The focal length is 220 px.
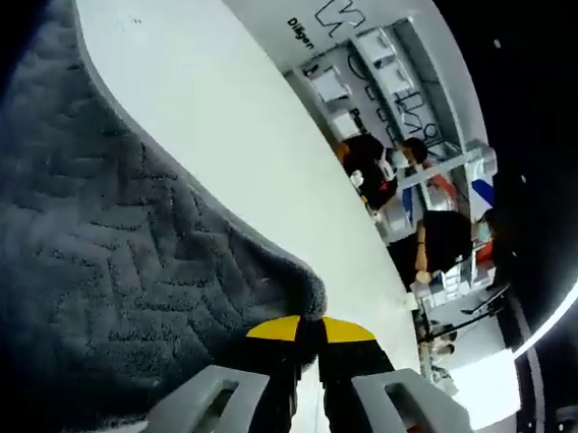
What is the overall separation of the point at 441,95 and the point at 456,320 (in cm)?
447.8

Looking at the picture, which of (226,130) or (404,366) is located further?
(404,366)

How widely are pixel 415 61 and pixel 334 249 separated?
230.3 centimetres

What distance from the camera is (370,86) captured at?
193.4cm

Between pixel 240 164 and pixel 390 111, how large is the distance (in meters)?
2.445

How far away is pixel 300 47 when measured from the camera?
1.792 meters

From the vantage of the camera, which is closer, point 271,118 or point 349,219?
point 271,118

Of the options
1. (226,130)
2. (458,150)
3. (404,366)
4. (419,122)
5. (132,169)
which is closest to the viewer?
(132,169)

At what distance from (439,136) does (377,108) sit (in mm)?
899

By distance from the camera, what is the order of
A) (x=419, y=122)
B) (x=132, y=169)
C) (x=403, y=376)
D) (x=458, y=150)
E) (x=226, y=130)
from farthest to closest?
(x=419, y=122) > (x=458, y=150) > (x=226, y=130) > (x=132, y=169) > (x=403, y=376)

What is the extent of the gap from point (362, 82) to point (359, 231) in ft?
6.819

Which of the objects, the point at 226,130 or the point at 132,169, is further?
the point at 226,130

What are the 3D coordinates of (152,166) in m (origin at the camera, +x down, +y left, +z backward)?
(-0.031, 0.086, -0.113)

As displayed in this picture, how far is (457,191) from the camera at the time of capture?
2.266 metres

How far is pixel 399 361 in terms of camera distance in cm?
51.2

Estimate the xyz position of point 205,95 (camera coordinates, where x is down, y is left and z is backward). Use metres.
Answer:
(-0.154, 0.110, -0.229)

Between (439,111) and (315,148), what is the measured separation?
213.1cm

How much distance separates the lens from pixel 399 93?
1.905 metres

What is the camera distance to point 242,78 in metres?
0.347

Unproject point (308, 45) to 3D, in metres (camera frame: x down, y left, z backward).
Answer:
(-1.837, -0.169, -1.765)

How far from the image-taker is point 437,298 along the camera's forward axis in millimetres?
3305

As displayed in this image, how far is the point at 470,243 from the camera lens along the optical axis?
106.1 centimetres

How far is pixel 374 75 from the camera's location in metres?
1.379
